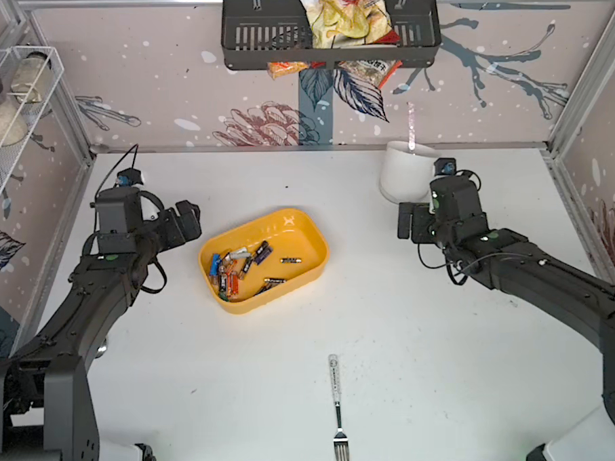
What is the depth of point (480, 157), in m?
1.256
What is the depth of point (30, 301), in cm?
102.7
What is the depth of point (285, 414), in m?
0.828
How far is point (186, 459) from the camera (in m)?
0.801
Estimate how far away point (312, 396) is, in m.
0.862
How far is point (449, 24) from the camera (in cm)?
105.8
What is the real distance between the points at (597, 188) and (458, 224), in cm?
62.4
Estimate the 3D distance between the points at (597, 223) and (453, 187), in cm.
63.7
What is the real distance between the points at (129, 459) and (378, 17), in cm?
80.4
